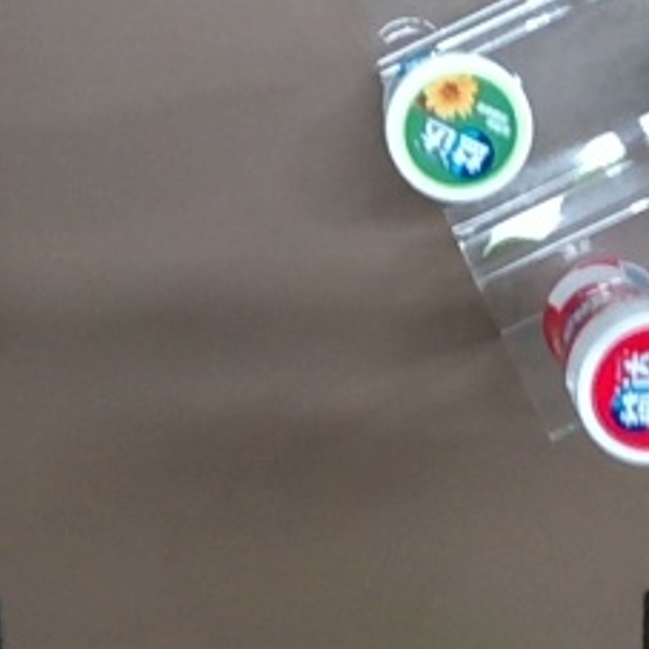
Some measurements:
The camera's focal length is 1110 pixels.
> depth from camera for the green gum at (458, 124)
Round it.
41 cm
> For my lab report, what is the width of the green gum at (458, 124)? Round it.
6 cm
